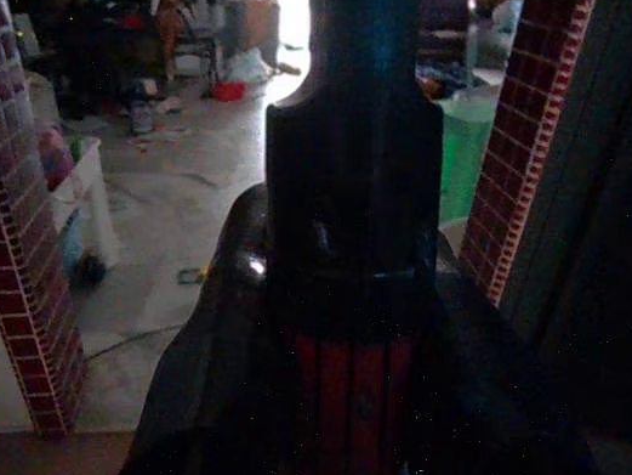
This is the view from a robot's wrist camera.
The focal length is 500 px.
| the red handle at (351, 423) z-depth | 2.8 inches |
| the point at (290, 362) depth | 2.7 inches |
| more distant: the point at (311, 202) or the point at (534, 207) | the point at (534, 207) |
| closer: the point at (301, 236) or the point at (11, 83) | the point at (301, 236) |
